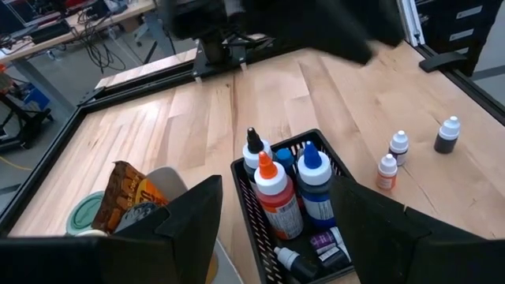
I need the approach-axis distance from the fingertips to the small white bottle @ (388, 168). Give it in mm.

140

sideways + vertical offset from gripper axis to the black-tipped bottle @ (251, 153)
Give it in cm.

1.4 to the left, 3.7 down

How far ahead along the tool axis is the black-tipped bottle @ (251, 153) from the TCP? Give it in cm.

13.1

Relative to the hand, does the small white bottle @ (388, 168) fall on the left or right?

right

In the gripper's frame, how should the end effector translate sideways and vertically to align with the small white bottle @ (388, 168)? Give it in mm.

127 to the right, 57 down

